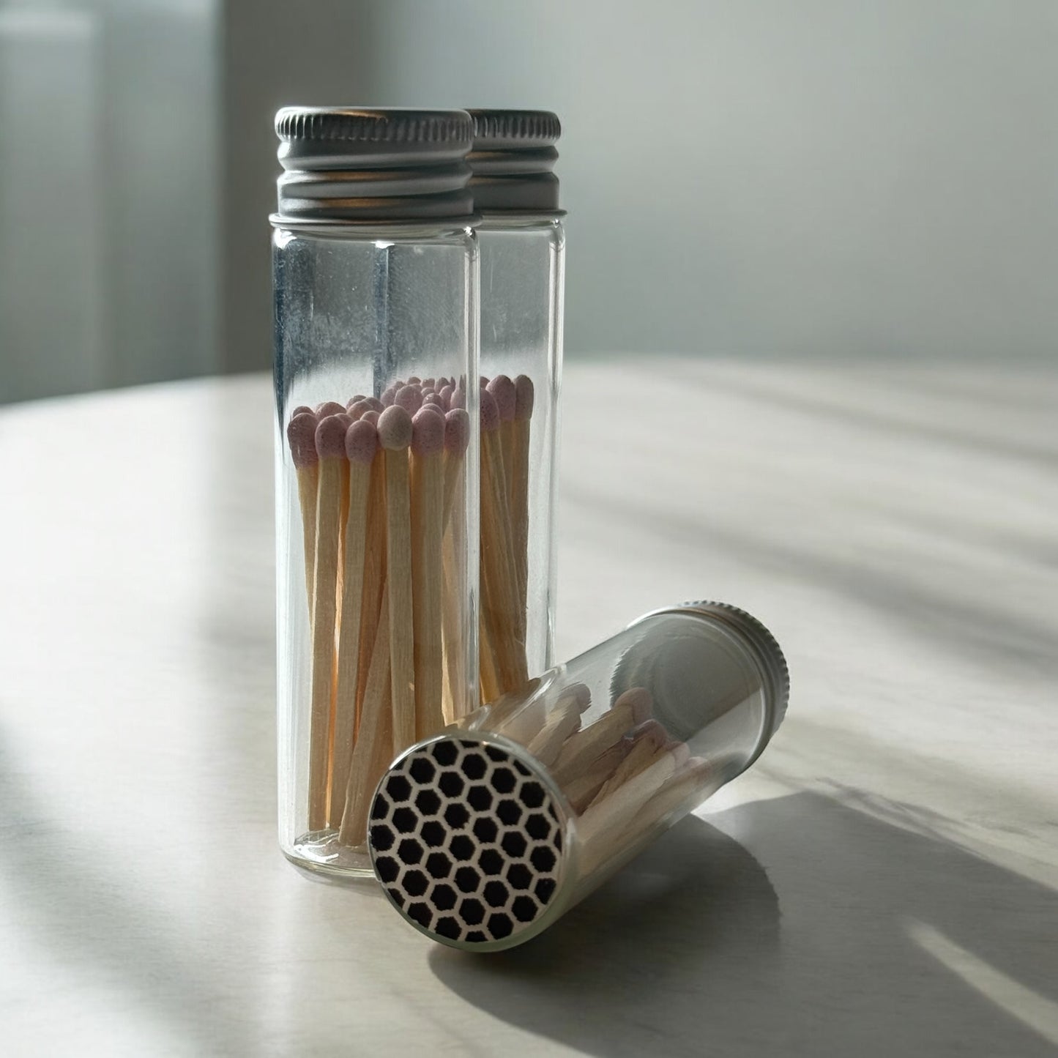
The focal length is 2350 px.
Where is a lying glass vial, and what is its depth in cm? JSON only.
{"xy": [575, 774], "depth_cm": 25.1}
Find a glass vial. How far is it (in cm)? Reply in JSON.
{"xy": [371, 456], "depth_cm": 26.2}
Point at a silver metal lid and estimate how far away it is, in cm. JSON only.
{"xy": [373, 164], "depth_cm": 25.1}
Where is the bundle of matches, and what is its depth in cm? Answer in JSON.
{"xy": [375, 586], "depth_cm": 26.7}
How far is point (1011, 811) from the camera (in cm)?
30.3
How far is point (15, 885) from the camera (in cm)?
27.3
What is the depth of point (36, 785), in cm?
30.3
